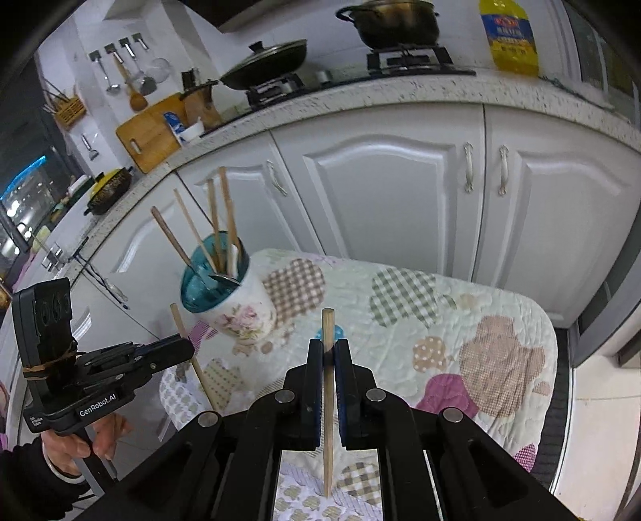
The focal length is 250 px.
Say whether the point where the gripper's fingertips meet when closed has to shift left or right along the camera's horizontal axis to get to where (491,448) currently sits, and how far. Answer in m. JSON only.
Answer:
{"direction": "right", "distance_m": 0.047}

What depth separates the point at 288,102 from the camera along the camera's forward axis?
385 millimetres

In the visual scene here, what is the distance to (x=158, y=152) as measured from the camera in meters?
0.787

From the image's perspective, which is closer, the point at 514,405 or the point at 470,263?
the point at 514,405

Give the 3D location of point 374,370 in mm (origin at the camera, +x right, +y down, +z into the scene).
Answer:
(63, 104, 284)

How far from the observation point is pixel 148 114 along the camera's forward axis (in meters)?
0.678

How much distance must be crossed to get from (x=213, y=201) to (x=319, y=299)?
0.217m

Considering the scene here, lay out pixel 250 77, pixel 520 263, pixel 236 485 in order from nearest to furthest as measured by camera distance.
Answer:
pixel 236 485, pixel 520 263, pixel 250 77

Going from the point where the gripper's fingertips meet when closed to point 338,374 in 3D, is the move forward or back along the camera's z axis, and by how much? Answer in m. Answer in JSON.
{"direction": "back", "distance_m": 0.033}

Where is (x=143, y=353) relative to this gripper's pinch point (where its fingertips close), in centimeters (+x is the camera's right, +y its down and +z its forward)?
(-14.0, 1.7, 1.9)

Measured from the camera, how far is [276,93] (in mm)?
601

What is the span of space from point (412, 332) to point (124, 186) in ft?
3.760

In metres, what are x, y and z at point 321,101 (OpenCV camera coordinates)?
(-0.003, -0.325, 0.352)

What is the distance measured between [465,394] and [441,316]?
10.9 centimetres

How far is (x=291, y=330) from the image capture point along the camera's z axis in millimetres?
362

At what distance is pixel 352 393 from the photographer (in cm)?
8.0

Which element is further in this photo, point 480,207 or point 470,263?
point 470,263

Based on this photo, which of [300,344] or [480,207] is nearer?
[300,344]

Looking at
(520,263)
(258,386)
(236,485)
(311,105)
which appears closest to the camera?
(236,485)

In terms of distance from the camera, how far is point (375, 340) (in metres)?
0.310

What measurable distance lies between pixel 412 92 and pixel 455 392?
42.7 centimetres

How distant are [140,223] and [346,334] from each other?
28.15 inches

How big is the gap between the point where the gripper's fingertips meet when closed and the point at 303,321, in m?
0.239

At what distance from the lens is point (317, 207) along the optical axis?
613 mm

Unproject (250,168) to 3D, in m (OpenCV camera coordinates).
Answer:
(-0.189, -0.302, 0.572)

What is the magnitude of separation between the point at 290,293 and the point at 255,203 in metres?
0.401

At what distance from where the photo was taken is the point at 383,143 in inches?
15.96
